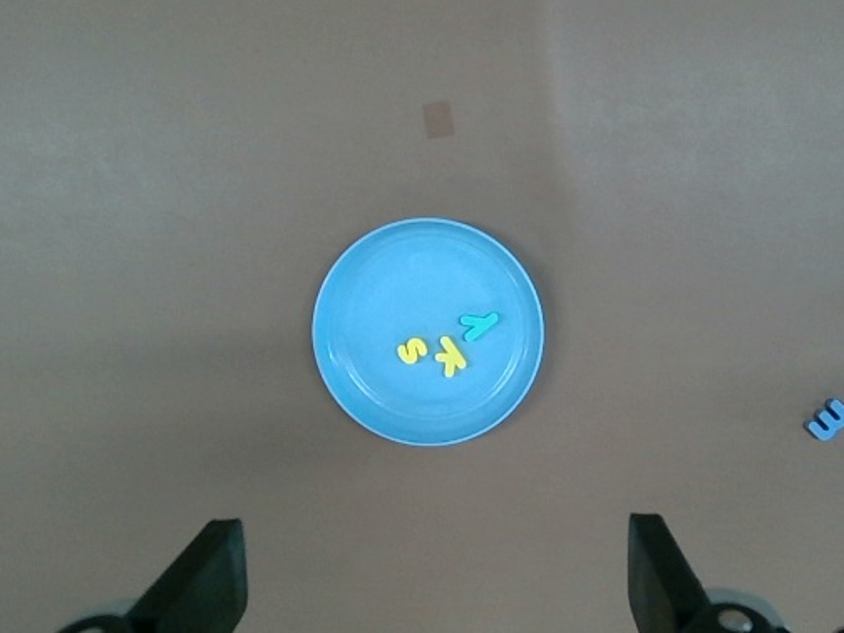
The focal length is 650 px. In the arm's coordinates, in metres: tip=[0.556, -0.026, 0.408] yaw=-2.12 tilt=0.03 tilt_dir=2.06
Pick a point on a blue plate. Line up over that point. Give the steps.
Blue plate: pixel (399, 292)
Going straight down, the gripper lands at: (475, 303)
Offset right in the picture: about -0.067 m
Offset up in the picture: about 0.012 m
Picture right, in the arm's axes = (cos(yaw), sin(yaw)) = (cos(-2.12), sin(-2.12)) = (-0.522, -0.853)
Picture up, in the arm's axes = (-sin(yaw), cos(yaw)) = (0.853, -0.522)
Move = offset right * picture right + offset up * picture up = -0.067 * (-0.522, -0.853) + 0.012 * (0.853, -0.522) = (0.045, 0.051) m
New position = tip + move = (0.556, -0.026) + (0.045, 0.051) = (0.601, 0.025) m
Distance to move = sqrt(0.045^2 + 0.051^2) = 0.068 m
Lined up to begin with (within 0.02 m)? 0.068 >= 0.02, so no
